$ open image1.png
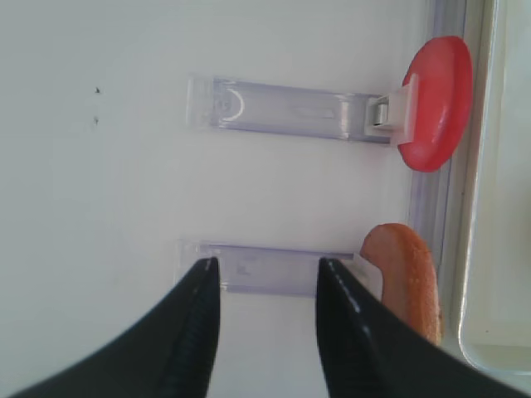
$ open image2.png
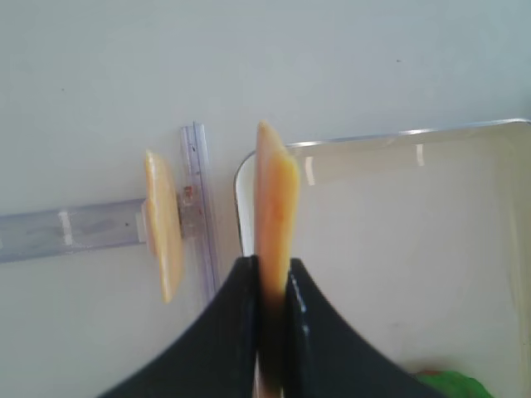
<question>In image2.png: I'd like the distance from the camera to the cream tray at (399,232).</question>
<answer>Roughly 336 millimetres.</answer>
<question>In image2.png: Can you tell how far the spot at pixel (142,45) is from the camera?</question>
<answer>Roughly 306 millimetres.</answer>
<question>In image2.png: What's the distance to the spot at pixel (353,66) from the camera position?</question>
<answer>Roughly 326 millimetres.</answer>
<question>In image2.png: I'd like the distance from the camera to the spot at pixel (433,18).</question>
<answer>Roughly 330 millimetres.</answer>
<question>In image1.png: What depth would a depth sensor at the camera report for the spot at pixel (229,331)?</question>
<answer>Roughly 292 millimetres.</answer>
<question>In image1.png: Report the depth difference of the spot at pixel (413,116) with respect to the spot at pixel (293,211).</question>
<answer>Roughly -46 millimetres.</answer>
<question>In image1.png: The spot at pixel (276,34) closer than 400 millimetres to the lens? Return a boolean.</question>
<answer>True</answer>
